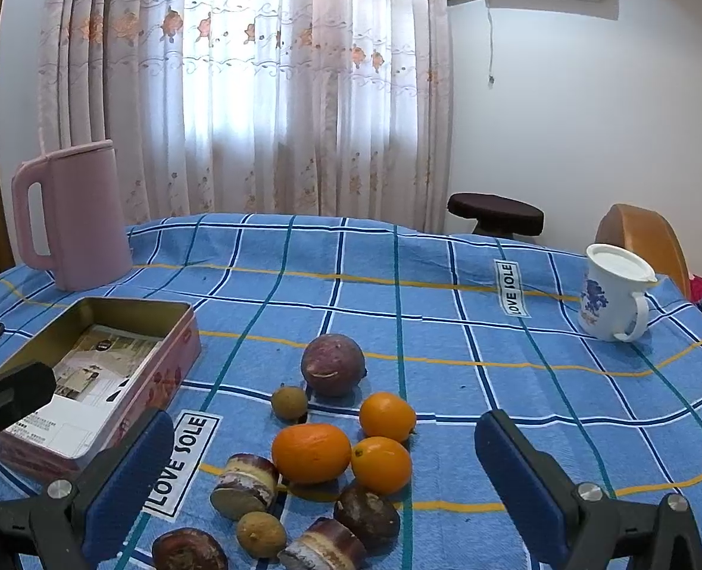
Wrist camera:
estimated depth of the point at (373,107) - 180 cm.
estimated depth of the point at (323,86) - 144 cm.
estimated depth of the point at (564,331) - 39 cm.
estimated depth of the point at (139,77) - 87 cm.
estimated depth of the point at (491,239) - 51 cm.
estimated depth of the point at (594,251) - 39 cm.
